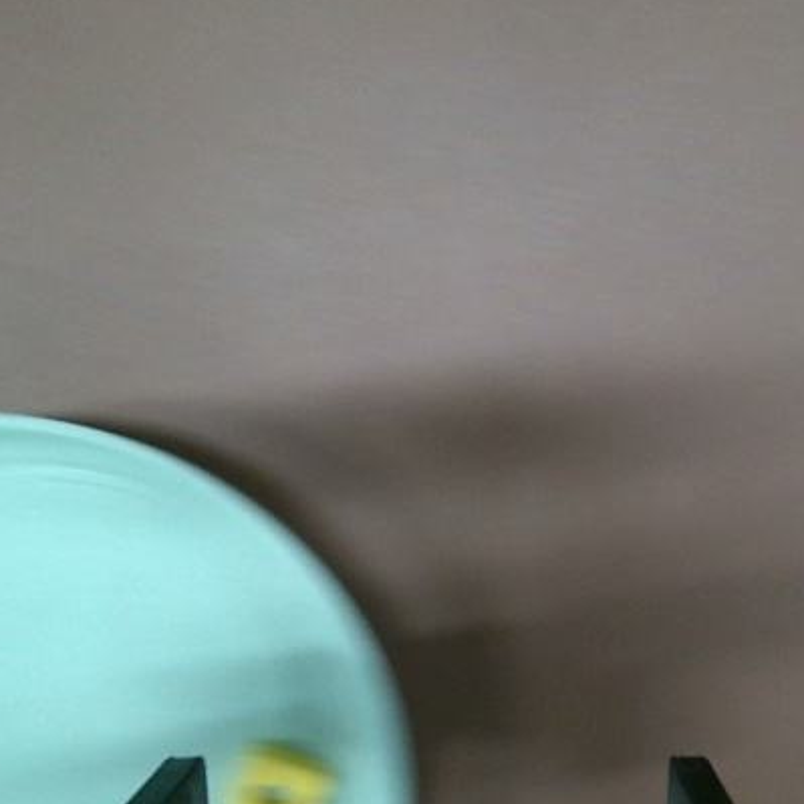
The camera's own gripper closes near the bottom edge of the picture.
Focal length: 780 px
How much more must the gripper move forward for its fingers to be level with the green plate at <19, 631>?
0.055m
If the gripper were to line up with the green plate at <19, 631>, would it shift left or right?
left
